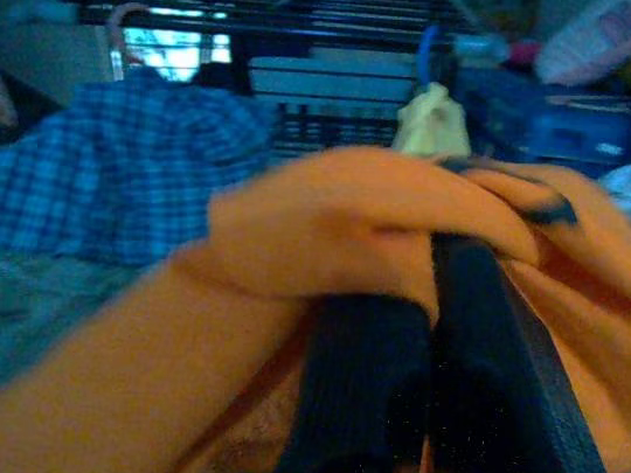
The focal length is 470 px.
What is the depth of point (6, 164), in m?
0.458
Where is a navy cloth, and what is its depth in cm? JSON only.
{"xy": [112, 180], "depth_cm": 50.7}
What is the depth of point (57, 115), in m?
0.491
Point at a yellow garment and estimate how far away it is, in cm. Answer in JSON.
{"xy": [432, 122], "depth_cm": 56.3}
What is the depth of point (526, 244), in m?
0.089
